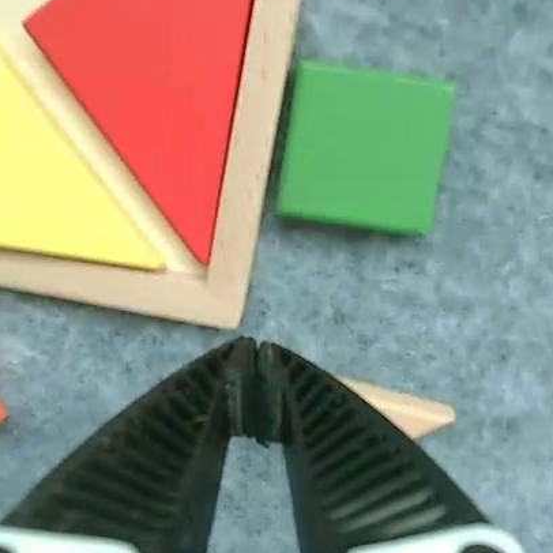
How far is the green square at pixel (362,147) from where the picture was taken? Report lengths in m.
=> 0.136 m
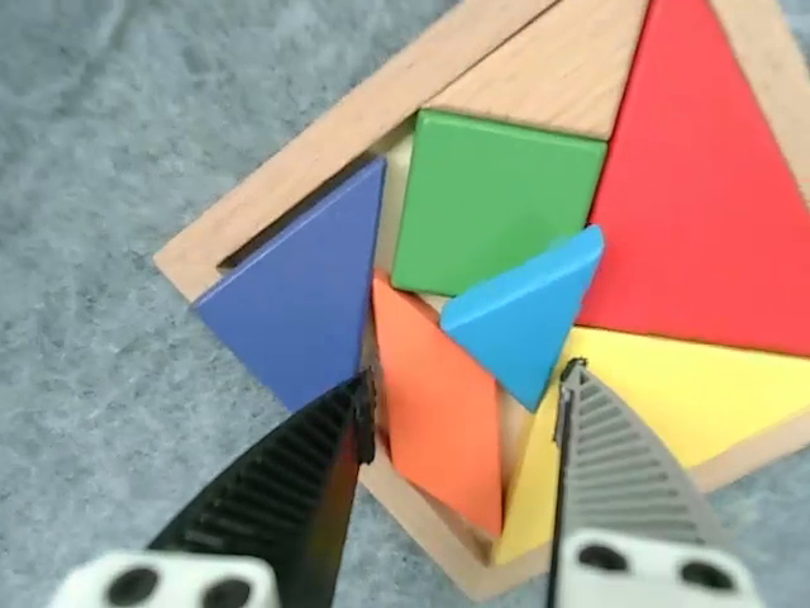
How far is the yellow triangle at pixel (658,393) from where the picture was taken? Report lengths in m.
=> 0.123 m
